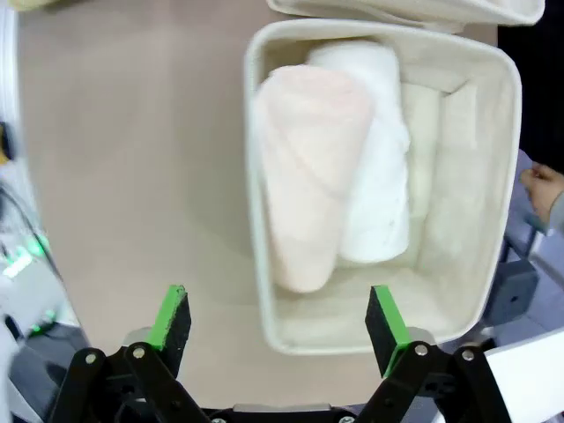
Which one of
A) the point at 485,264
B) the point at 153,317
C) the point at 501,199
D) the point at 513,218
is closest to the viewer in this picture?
the point at 501,199

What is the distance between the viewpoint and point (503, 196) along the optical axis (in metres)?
0.242

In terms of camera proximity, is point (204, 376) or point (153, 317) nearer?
point (153, 317)

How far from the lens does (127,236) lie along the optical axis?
36.6 centimetres

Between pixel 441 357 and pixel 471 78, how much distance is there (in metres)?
0.291

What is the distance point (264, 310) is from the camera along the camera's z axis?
0.261 m

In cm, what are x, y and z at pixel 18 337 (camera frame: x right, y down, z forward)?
(-48.6, 22.0, 41.3)

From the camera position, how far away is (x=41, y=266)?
0.522 m

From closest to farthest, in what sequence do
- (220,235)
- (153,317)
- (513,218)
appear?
(220,235) → (153,317) → (513,218)

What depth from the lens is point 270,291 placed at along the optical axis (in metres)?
0.255

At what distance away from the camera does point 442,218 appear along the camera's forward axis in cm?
33.9

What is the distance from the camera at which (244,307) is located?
0.408 m

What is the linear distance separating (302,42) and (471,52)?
14.6 centimetres

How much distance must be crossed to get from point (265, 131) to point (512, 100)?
0.207 meters

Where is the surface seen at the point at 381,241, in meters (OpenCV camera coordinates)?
(0.092, 0.022, 0.290)

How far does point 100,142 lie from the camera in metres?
0.318

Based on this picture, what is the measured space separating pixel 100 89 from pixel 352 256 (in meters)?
0.323

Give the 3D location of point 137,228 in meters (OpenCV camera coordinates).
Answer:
(-0.177, 0.014, 0.361)

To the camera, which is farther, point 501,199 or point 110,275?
point 110,275

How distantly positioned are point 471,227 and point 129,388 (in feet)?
1.087

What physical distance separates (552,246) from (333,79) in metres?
1.850

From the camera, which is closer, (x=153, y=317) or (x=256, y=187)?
(x=256, y=187)

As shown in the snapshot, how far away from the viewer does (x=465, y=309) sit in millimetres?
294
